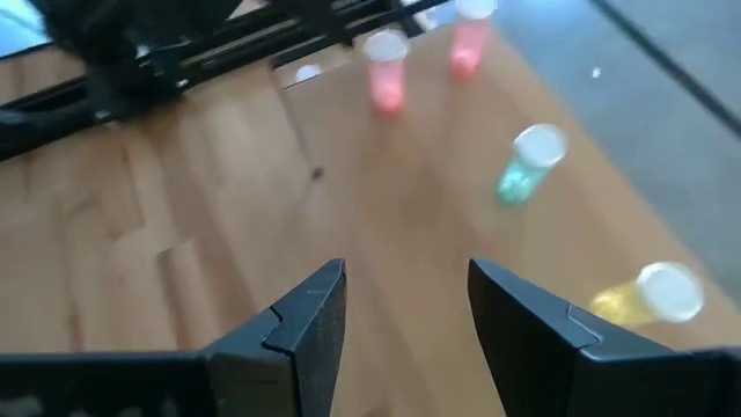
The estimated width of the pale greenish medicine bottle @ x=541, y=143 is 2.3cm.
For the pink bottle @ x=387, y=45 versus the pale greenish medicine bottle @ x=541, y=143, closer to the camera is the pale greenish medicine bottle.
